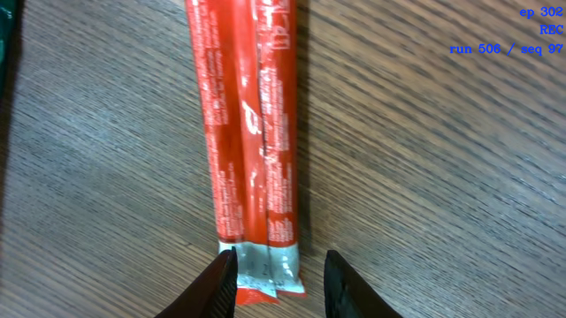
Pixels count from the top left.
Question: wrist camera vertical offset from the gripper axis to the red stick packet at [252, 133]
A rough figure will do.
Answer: You need 43 mm up.

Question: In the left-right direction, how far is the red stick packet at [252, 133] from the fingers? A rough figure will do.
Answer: From here, 8 mm to the left.

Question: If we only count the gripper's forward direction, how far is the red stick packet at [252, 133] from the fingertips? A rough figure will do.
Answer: 9 mm ahead.

